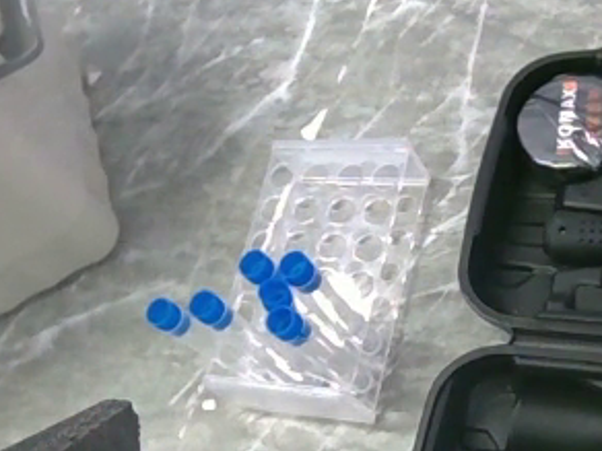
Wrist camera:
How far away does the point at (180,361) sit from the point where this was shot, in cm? 47.5 cm.
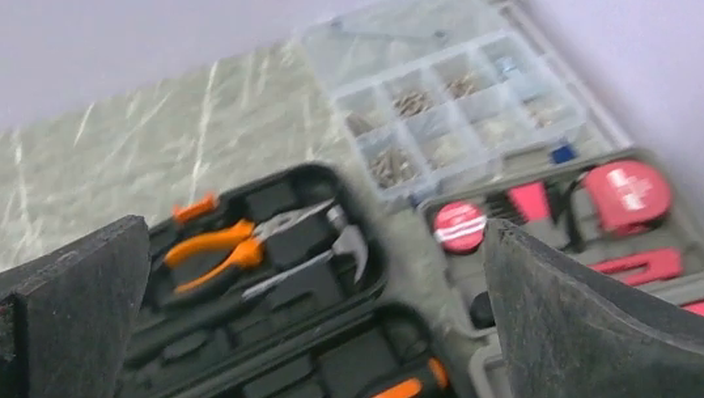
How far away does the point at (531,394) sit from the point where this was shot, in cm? 11.4 cm.
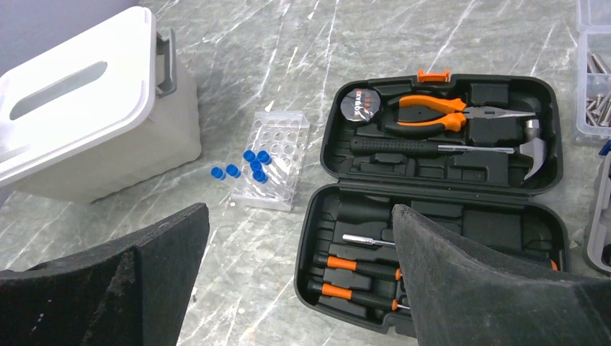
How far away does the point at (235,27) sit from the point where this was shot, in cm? 60.9 cm.
